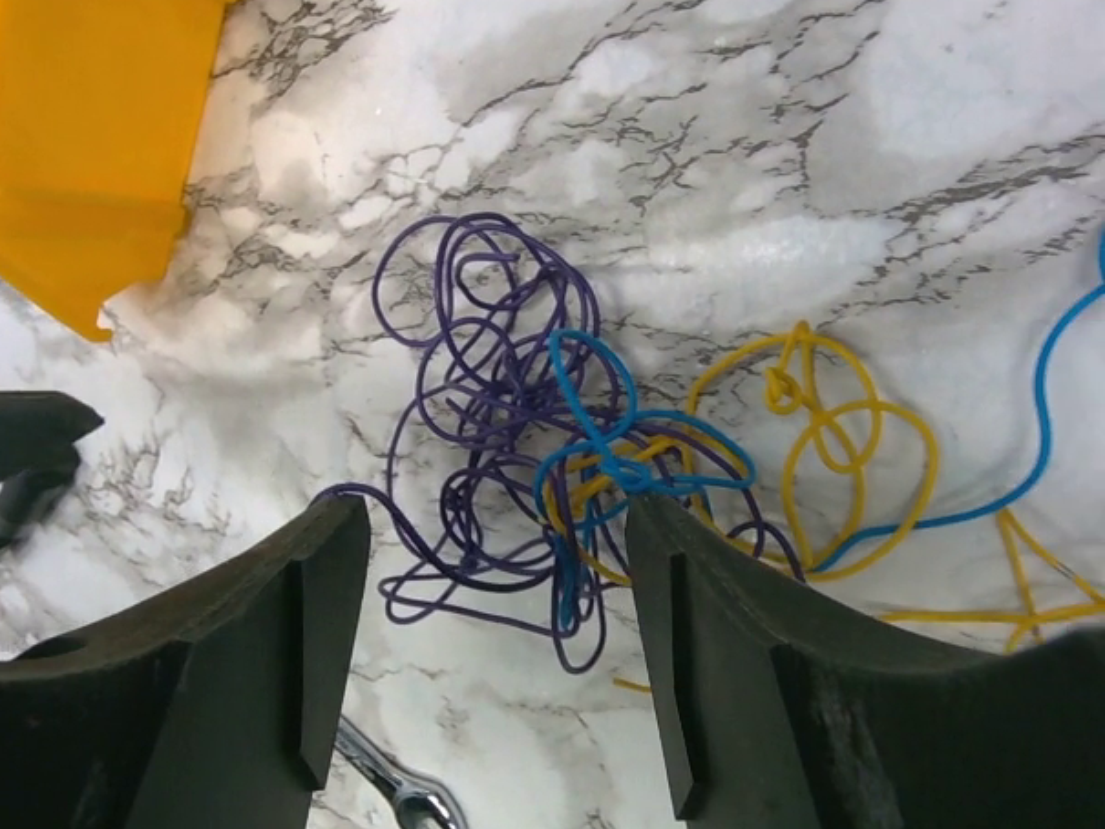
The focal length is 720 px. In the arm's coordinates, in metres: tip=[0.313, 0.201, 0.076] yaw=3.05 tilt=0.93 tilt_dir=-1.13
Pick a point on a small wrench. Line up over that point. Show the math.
Small wrench: at (420, 802)
Spot straight below the gripper: (599, 473)
Offset right in the image ≈ -0.080 m
Offset up in the image ≈ -0.131 m
Image right, in the arm's axes = (cos(yaw), sin(yaw)) = (cos(3.05), sin(3.05)) = (-0.996, 0.091)
Image up, in the arm's axes = (-sin(yaw), cos(yaw)) = (-0.091, -0.996)
Move = offset right × image right + offset up × image up = -0.080 × (-0.996, 0.091) + (-0.131) × (-0.091, -0.996) = (0.092, 0.123) m
Goal = tip + move = (0.313, 0.201) + (0.092, 0.123) = (0.405, 0.324) m
Length of the move = √(0.092² + 0.123²) = 0.154 m
Lined up before moving (within 0.02 m)? 0.154 ≥ 0.02, so no
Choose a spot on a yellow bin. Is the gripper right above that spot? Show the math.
Yellow bin: at (72, 73)
Spot straight below the gripper: (599, 473)
Offset right in the image ≈ -0.166 m
Offset up in the image ≈ 0.122 m
Image right, in the arm's axes = (cos(yaw), sin(yaw)) = (cos(3.05), sin(3.05)) = (-0.996, 0.091)
Image up, in the arm's axes = (-sin(yaw), cos(yaw)) = (-0.091, -0.996)
Move = offset right × image right + offset up × image up = -0.166 × (-0.996, 0.091) + 0.122 × (-0.091, -0.996) = (0.154, -0.137) m
Goal = tip + move = (0.313, 0.201) + (0.154, -0.137) = (0.467, 0.064) m
Length of the move = √(0.154² + (-0.137)²) = 0.206 m
Lined up (within 0.02 m)? 0.206 ≥ 0.02, so no
